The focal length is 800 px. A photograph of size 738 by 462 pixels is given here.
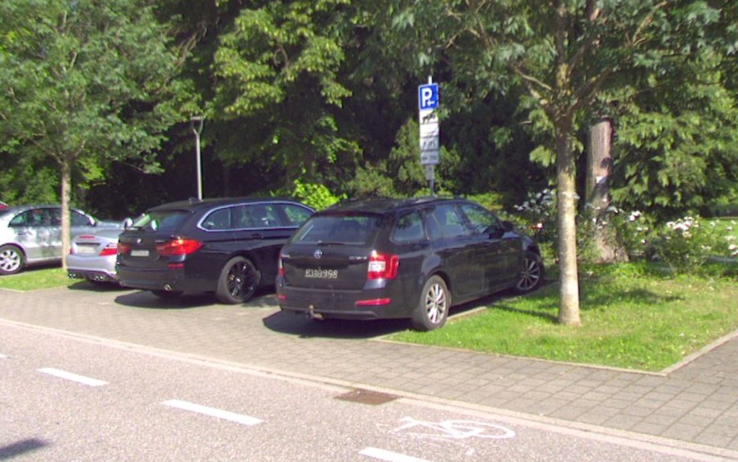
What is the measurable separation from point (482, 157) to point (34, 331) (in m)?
19.5

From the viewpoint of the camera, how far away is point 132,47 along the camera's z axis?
1569 centimetres

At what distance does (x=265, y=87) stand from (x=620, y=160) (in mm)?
9817

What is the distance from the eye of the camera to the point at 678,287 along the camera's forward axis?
10.6m

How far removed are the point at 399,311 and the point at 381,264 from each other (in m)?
0.51

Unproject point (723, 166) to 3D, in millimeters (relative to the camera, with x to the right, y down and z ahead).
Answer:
(9218, -1637, 20821)

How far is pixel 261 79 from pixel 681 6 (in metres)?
16.5

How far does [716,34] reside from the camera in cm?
730

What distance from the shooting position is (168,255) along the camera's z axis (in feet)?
36.0

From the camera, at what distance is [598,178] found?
21.1m

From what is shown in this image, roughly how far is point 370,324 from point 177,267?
3223mm

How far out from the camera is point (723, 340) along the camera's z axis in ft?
24.9

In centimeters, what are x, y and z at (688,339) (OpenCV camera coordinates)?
(305, 101, 770)

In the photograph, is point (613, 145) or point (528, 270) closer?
point (528, 270)

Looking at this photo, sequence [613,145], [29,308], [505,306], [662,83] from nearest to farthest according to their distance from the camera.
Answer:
[662,83]
[505,306]
[29,308]
[613,145]

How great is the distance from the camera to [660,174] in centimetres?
1954

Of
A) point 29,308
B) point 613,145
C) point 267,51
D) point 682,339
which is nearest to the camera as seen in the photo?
point 682,339

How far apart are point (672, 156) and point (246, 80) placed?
1143 centimetres

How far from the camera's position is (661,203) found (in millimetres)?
20022

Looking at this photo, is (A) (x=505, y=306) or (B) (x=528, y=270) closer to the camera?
(A) (x=505, y=306)

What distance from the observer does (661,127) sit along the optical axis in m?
19.7

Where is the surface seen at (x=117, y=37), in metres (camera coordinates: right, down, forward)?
(-4.90, -3.67, 15.50)

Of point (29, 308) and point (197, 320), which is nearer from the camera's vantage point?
point (197, 320)
